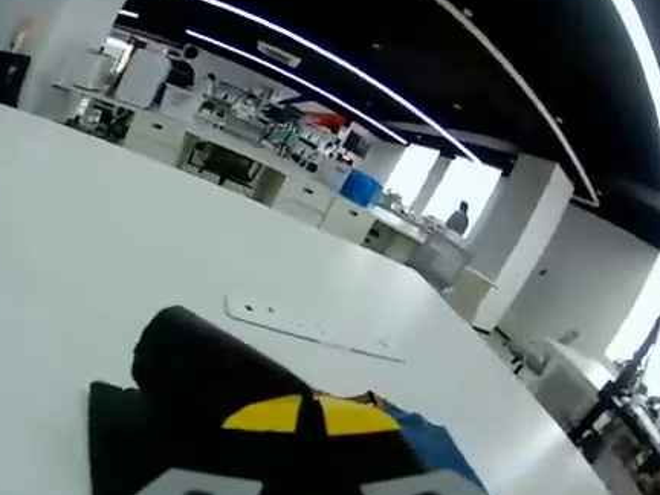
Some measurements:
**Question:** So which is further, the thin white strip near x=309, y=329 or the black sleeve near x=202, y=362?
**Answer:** the thin white strip

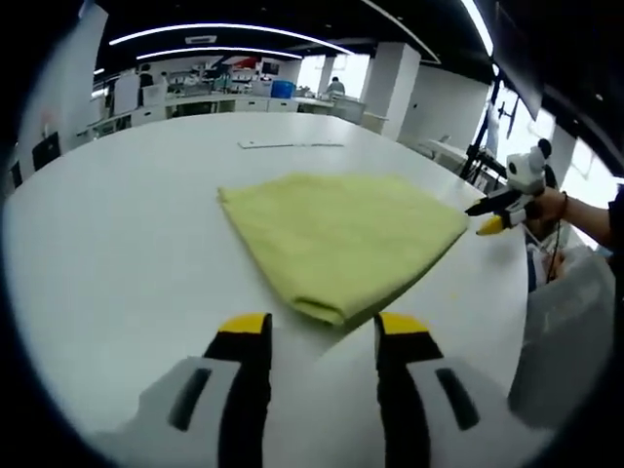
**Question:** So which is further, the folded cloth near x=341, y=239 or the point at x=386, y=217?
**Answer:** the point at x=386, y=217

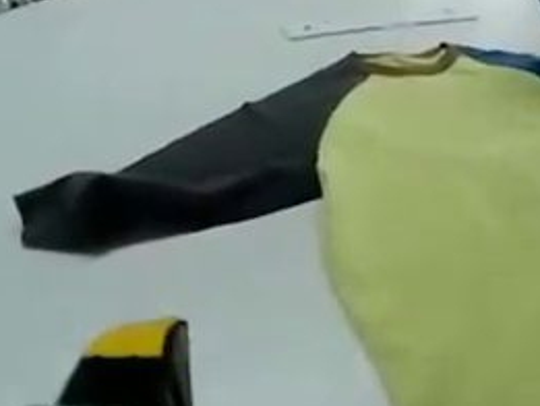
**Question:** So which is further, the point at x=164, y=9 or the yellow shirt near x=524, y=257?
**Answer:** the point at x=164, y=9

